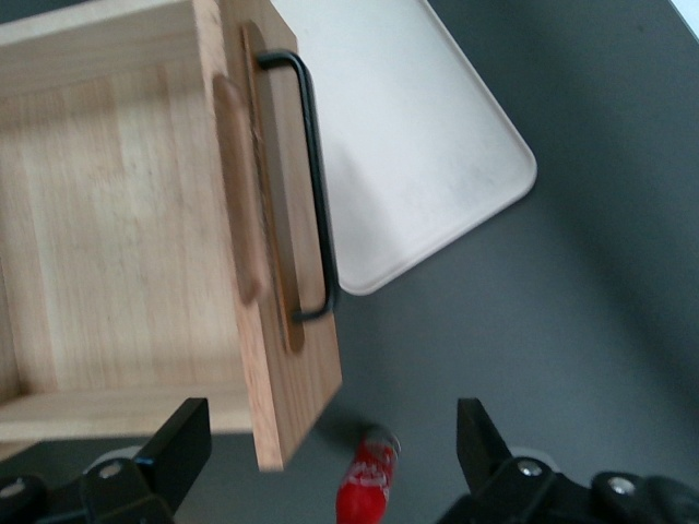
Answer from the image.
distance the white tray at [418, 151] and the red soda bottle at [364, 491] Around 378 millimetres, point to point.
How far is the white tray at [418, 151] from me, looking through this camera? Around 499 millimetres.
